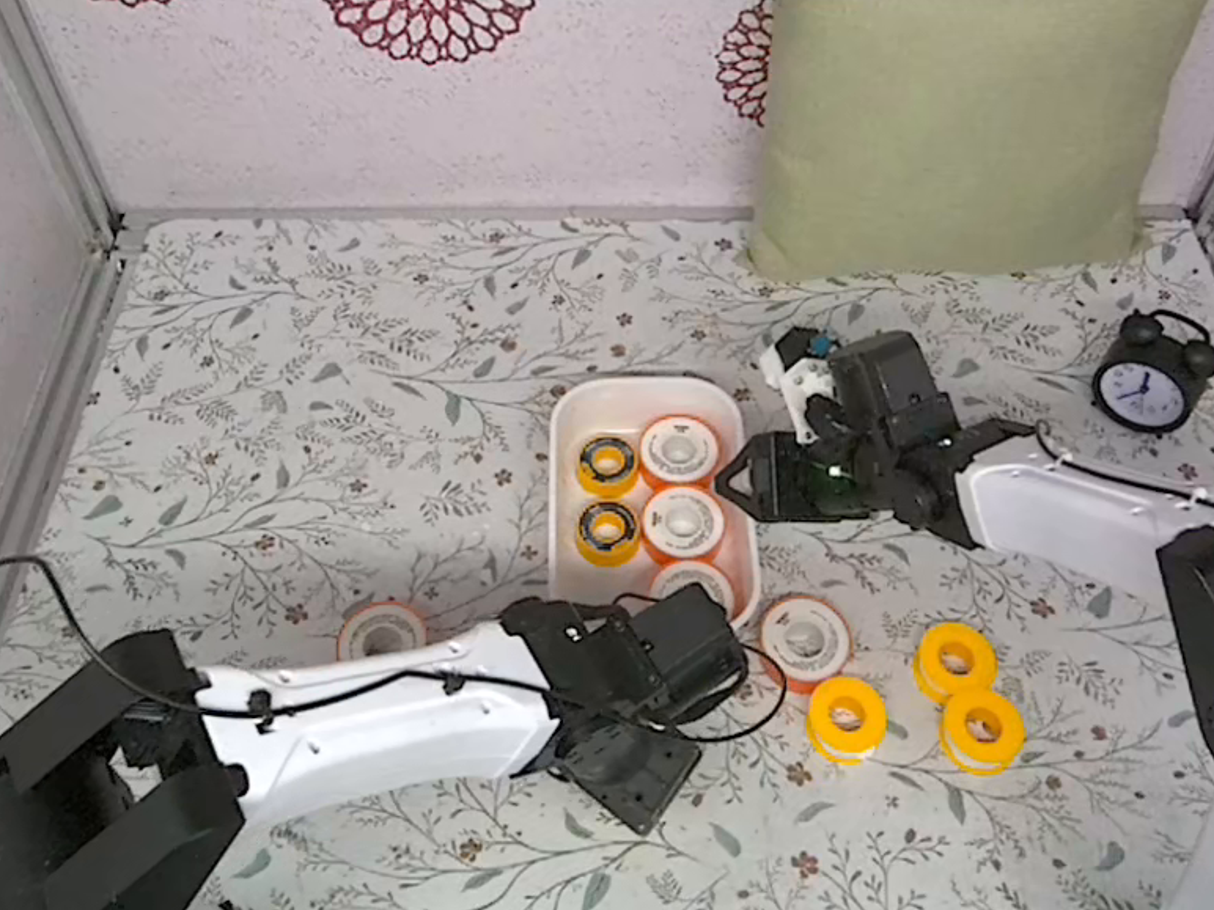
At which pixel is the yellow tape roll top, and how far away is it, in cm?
(952, 657), 91.7 cm
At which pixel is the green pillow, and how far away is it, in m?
(909, 128), 1.032 m
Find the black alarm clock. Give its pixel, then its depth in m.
(1158, 363), 1.018 m
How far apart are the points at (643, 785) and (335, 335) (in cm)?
56.5
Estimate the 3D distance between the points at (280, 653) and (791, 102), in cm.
64.1
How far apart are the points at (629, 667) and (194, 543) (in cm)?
49.7
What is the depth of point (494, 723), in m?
0.553
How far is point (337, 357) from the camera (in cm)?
112.9
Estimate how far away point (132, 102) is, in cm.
116.2
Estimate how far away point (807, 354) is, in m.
0.889
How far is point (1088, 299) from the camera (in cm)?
117.4
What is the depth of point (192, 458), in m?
1.053
